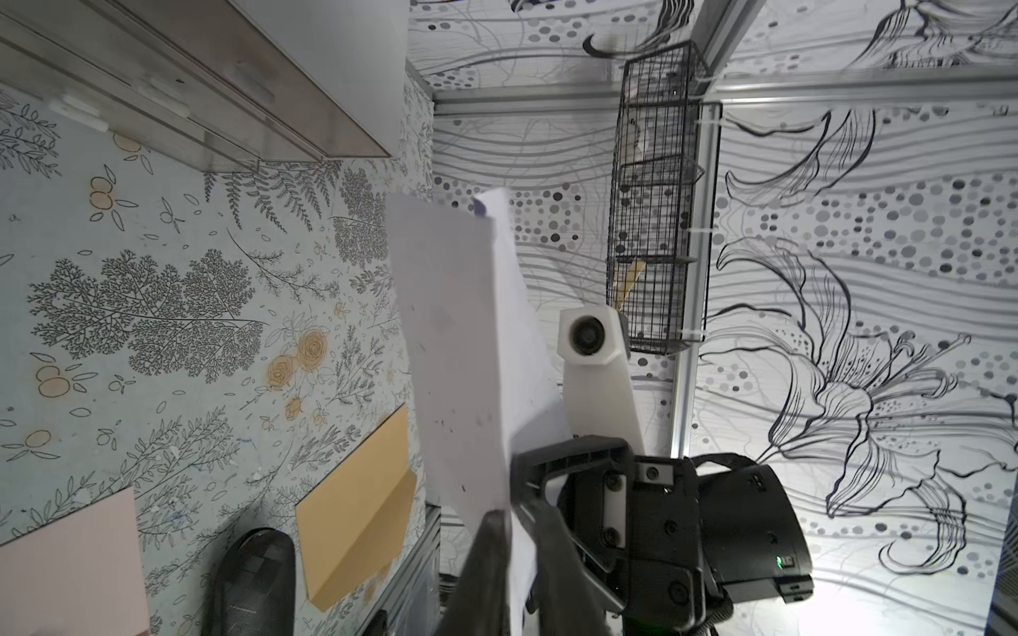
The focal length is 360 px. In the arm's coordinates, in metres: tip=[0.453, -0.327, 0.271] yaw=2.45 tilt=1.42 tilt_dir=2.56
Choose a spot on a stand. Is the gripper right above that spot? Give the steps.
Stand: pixel (219, 110)
Going straight down, the gripper lands: left of the image
Offset right in the image: about 0.105 m
Offset up in the image: about 0.109 m
Image right, in the arm's axes = (cos(yaw), sin(yaw)) = (cos(2.45), sin(2.45)) = (-0.770, 0.638)
Image up, in the arm's axes = (-sin(yaw), cos(yaw)) = (-0.638, -0.770)
Move = offset right * image right + offset up * image up = 0.105 * (-0.770, 0.638) + 0.109 * (-0.638, -0.770) = (-0.150, -0.017) m
Goal = tip + move = (0.453, -0.327) + (-0.150, -0.017) = (0.303, -0.344) m
Length of the move = sqrt((-0.150)^2 + (-0.017)^2) = 0.151 m
Lined up (within 0.02 m)? 0.151 >= 0.02, so no
